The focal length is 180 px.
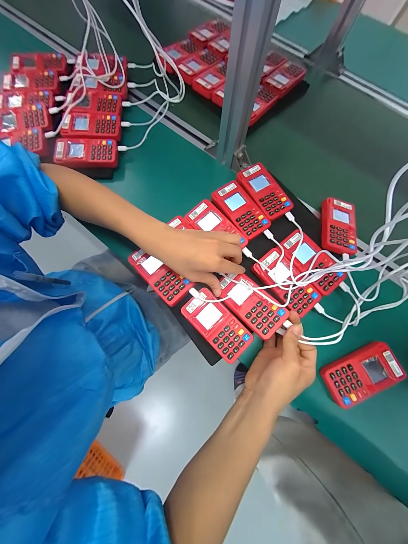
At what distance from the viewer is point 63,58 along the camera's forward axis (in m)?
0.42

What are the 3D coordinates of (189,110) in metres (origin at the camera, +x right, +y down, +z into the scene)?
(-0.036, -0.407, 0.455)

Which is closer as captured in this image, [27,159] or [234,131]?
[27,159]

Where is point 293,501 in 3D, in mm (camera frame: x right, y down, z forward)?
(177, 455, 359)

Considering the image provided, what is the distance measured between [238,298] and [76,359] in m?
0.25

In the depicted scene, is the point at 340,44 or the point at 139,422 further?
the point at 139,422

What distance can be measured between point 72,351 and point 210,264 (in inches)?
8.86

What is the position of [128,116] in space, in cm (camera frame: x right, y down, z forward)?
(-17.4, -35.6, 41.4)

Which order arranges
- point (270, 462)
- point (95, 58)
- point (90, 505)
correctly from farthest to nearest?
point (270, 462), point (95, 58), point (90, 505)

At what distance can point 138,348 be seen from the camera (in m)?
0.43

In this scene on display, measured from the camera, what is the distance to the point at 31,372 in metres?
0.20

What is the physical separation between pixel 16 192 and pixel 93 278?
24.1 centimetres

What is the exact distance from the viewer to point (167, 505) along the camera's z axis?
0.808 feet

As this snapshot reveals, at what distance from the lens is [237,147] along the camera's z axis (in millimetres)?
376

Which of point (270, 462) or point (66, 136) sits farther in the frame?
point (270, 462)

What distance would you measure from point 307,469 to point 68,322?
0.55 m

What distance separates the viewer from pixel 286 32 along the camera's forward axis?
56.4 centimetres

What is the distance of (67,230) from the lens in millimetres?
1105

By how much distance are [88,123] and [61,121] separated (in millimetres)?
50

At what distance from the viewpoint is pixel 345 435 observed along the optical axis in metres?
0.29

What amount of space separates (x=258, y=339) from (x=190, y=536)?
0.25m

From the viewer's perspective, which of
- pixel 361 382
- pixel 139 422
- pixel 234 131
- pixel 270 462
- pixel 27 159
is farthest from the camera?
pixel 139 422

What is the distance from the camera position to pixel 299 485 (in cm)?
37.0
